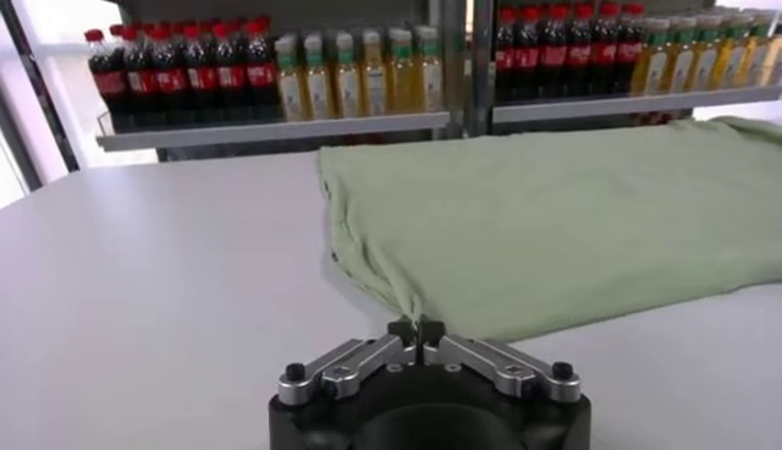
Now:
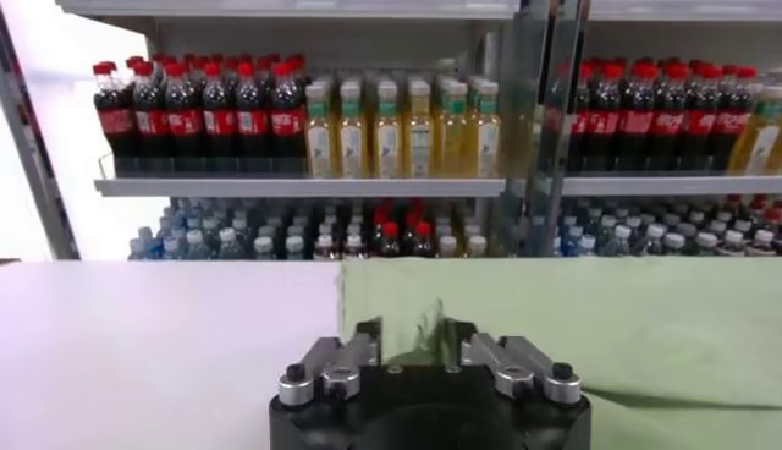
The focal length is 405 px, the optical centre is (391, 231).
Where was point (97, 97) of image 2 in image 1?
[91, 62]
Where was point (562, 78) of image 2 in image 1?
[487, 23]
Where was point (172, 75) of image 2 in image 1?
[157, 38]
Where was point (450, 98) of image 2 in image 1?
[397, 45]
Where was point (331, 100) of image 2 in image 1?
[297, 53]
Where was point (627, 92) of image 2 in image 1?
[546, 30]
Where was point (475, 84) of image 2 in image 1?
[419, 32]
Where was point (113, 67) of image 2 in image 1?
[100, 35]
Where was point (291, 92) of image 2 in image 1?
[262, 47]
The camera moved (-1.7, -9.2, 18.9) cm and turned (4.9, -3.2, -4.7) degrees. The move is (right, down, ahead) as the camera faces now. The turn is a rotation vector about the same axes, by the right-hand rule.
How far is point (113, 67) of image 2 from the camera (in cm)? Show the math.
Same point in image 1: (100, 35)
Lens distortion: small
With the camera's turn undone = (100, 35) rotated by (-4.9, 3.2, 4.7) degrees = (157, 62)
Parallax in x = 157 - 113 = 44 px
Pixels from centre = 157 - 391 = -234 px
Depth = (focal length * move right - pixels from centre * move ahead) / parallax = (405 * (-1.7) - (-234) * 18.9) / 44 = (-688.5 - (-4422.6)) / 44 = 3734.1 / 44 = 84.9 cm
